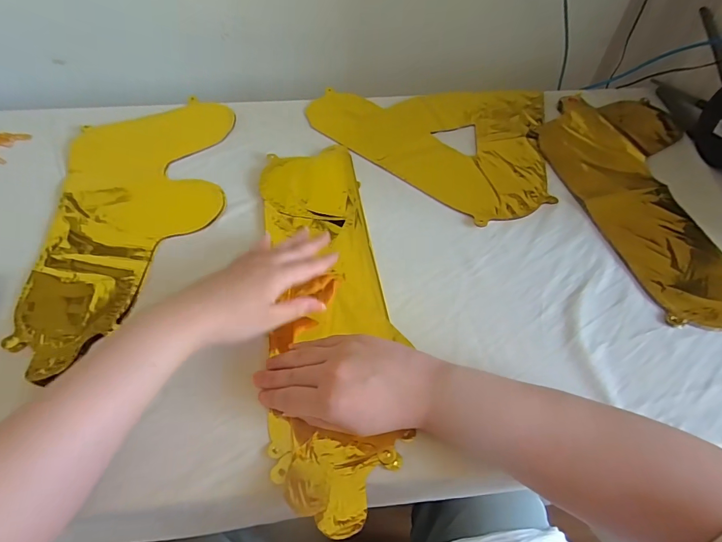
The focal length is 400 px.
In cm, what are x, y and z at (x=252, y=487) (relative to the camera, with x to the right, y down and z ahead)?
(-8.8, 17.4, 32.3)

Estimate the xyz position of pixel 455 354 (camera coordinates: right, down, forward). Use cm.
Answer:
(9.3, 8.1, 38.7)

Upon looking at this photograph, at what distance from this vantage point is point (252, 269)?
37.4cm

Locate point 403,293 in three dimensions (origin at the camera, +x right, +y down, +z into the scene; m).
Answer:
(0.045, 0.024, 0.422)

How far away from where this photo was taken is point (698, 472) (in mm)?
263

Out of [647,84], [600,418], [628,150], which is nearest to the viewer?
[600,418]

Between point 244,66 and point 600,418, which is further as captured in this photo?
point 244,66

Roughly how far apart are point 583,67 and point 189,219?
2.756 feet

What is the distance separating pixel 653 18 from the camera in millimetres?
656

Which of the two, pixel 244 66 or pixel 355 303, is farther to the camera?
pixel 244 66

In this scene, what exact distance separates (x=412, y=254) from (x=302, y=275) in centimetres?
13.5

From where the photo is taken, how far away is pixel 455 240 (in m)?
0.466

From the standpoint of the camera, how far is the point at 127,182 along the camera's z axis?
1.680 feet

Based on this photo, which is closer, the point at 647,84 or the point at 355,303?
the point at 355,303

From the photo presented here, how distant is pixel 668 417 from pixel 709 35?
1.808 ft

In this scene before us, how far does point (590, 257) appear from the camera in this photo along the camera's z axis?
45.7cm

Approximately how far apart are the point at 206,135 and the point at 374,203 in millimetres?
274

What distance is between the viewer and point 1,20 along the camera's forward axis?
0.763 meters

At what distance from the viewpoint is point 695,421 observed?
0.348 m

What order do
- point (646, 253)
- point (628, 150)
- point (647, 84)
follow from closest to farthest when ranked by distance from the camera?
point (646, 253) < point (628, 150) < point (647, 84)

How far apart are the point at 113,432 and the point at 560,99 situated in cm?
71.2

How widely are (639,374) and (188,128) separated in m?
0.632

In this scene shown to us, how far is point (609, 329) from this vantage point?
404mm
